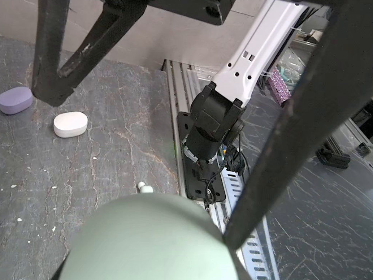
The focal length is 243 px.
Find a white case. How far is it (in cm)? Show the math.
Pixel: (70, 124)
Edge pixels: (53, 127), (87, 122)
Size in the image = sqrt((87 - 53)**2 + (127 - 122)**2) = 34 px
True size ~ 6.0 cm
Distance = focal length * true size / size in the image = 243 * 6.0 / 34 = 42.9 cm
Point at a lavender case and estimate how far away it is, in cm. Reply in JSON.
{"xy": [15, 100], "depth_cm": 44.3}
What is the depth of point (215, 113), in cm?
38.5
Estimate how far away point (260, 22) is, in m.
0.35
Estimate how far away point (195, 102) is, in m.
0.41
